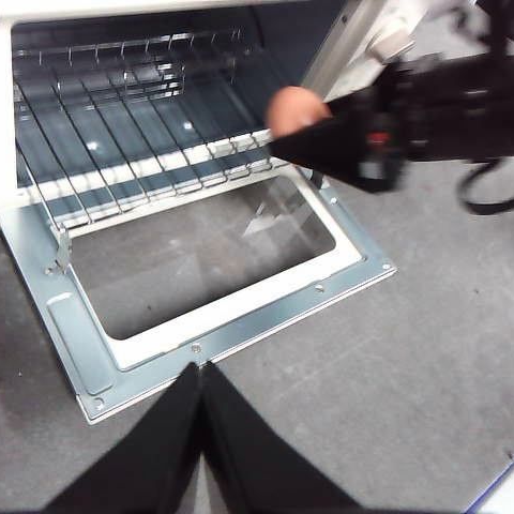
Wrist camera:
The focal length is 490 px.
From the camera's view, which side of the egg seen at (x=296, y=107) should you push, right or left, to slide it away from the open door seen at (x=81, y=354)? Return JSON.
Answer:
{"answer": "left"}
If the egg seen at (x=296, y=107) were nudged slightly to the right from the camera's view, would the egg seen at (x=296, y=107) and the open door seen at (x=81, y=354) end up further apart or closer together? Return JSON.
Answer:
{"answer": "further apart"}
